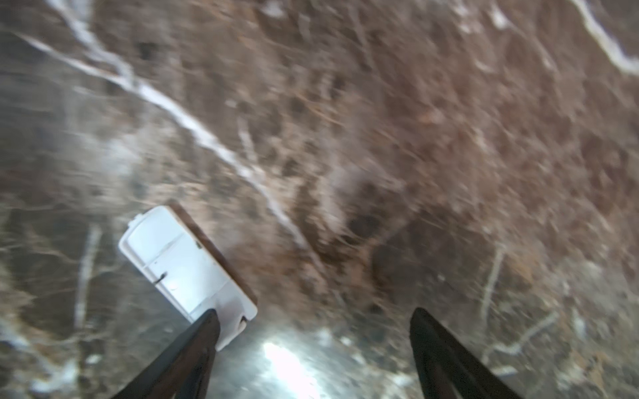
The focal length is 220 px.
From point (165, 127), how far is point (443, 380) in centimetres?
14.0

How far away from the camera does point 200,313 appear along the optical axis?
0.10 m

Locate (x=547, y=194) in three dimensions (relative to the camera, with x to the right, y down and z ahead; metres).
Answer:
(0.118, 0.001, 0.112)

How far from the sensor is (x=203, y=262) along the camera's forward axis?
97mm

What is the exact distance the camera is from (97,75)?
9.1cm

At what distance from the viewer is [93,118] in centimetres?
9.2

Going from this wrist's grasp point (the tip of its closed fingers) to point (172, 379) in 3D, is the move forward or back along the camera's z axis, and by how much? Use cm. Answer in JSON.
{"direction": "back", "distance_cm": 3.0}

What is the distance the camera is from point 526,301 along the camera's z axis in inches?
4.45

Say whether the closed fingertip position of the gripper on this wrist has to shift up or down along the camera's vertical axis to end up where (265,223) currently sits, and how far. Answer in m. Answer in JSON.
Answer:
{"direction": "up", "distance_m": 0.038}

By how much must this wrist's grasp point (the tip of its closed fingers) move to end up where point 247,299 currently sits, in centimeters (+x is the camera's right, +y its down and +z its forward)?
(-2.8, -0.6, 0.6)

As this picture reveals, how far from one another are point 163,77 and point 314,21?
0.07 meters

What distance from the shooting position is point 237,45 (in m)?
0.10

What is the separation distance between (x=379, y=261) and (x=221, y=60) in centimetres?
10.9

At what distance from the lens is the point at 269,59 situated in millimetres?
98

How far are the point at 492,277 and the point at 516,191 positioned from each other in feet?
0.14

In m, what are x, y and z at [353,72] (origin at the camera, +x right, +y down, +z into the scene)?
(0.018, -0.050, 0.101)

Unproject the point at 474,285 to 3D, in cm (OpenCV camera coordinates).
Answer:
(8.0, 4.3, 11.0)

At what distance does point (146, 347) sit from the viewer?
0.10 metres

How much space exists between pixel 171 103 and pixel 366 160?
8.7 cm

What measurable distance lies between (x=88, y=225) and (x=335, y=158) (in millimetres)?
107

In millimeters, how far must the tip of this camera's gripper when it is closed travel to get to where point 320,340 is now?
17

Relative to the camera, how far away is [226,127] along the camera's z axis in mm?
97
